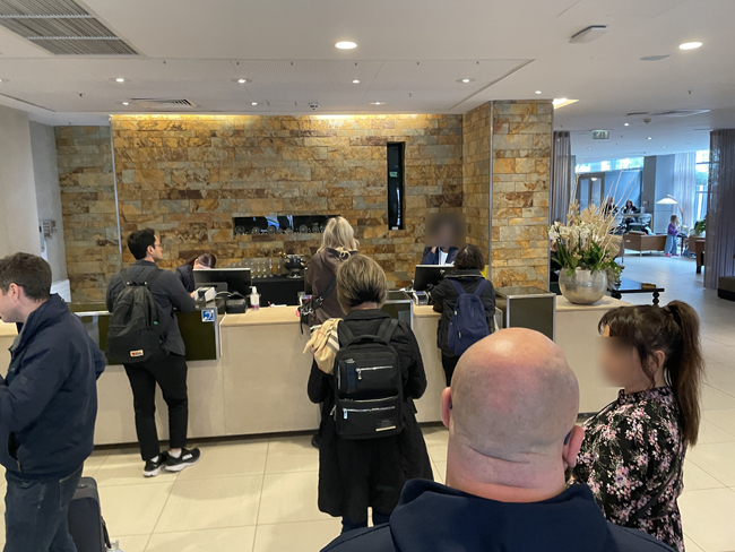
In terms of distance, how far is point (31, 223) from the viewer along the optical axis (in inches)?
301

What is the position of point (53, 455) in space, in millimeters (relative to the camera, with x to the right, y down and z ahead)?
(-1155, 660, 2049)

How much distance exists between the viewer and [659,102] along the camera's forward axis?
7531 millimetres

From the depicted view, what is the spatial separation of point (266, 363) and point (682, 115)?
8180 mm

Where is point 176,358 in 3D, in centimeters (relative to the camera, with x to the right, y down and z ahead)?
(-129, 56, 378)

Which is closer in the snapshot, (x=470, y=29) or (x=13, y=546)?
(x=13, y=546)

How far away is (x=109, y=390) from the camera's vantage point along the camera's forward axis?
4.11m

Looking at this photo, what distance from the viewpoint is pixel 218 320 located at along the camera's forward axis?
13.8 feet

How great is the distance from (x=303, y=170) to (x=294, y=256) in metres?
1.36

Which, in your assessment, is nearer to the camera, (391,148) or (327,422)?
(327,422)

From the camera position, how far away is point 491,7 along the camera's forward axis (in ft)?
11.4

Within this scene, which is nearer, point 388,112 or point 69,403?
point 69,403

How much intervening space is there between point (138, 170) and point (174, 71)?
3.51m

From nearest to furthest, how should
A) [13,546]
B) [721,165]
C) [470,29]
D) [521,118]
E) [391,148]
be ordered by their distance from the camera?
1. [13,546]
2. [470,29]
3. [521,118]
4. [391,148]
5. [721,165]

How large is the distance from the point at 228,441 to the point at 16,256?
8.48 ft

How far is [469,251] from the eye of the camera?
4078mm

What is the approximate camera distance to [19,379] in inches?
77.8

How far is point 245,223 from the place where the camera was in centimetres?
862

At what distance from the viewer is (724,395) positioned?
5.25m

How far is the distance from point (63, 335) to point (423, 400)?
2954 mm

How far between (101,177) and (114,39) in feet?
19.8

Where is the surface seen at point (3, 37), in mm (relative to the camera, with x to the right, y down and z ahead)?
(-2570, -1682, 3936)

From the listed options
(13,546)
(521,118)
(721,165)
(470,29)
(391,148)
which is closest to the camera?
(13,546)
